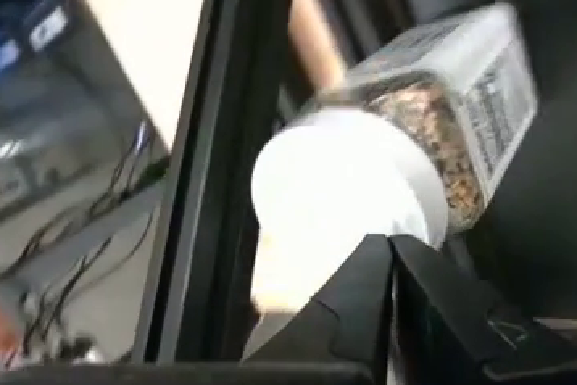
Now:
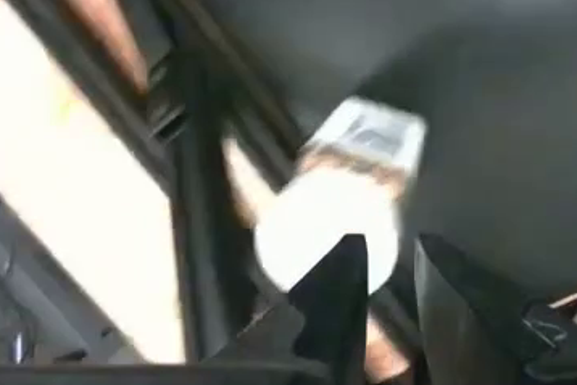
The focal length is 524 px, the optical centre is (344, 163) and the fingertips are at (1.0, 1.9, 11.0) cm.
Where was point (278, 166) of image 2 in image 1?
[361, 39]
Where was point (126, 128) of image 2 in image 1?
out of view
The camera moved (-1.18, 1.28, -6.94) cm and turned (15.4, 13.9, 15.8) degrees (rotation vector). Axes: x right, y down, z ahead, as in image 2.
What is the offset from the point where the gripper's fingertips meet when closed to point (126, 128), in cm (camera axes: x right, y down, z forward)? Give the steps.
Same point in image 1: out of view, so can't triangulate
Depth ≈ 27.6 cm
Right of the camera = (x - centre x) · depth / focal length = (126 - 344) · 27.6 / 524 = -11.5 cm
Down from the camera = (y - centre y) · depth / focal length = (128 - 163) · 27.6 / 524 = -1.8 cm
From the fingertips = (right, down, depth) - fingertips = (-11.5, -1.8, 27.6) - (1.0, 1.9, 11.0) = (-12.5, -3.7, 16.6) cm
Is that point where the fingertips would close? no
